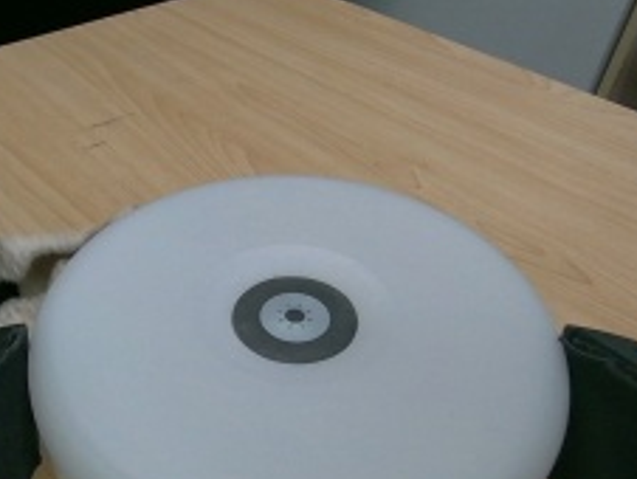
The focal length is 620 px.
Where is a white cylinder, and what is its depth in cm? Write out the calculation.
Location: (300, 376)
Endpoints: (38, 415), (565, 415)
Span in the image = 565 - 38 = 527 px
Physical span ≈ 5.8 cm
Distance = focal length * physical span / span in the image = 620 * 5.8 / 527 = 6.8 cm
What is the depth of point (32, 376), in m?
0.07
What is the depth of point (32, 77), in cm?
42.0
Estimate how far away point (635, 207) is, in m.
0.32
